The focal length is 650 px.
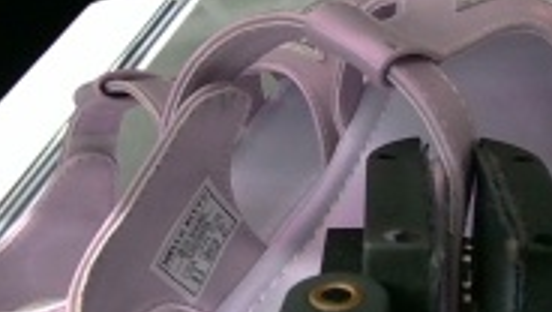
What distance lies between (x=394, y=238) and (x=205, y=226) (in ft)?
0.288

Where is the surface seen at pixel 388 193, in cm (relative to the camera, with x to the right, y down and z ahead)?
(1.6, 0.5, 9.0)

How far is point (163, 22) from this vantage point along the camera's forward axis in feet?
1.344

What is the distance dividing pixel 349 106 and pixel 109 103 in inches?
2.52

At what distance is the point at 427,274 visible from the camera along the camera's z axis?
7.7 centimetres

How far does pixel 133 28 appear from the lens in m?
0.439

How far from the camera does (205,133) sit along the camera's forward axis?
15.9cm

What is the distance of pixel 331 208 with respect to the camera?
5.92 inches

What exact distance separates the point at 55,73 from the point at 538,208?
43.9 cm

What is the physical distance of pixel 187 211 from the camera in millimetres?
156

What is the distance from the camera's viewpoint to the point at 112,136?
19.2cm

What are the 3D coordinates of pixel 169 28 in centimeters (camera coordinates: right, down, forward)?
(-6.0, -7.5, 39.7)

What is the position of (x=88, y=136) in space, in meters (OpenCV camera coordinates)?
(-0.050, -0.005, 0.189)

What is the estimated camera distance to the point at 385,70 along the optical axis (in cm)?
11.7

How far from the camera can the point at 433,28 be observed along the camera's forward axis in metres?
0.135
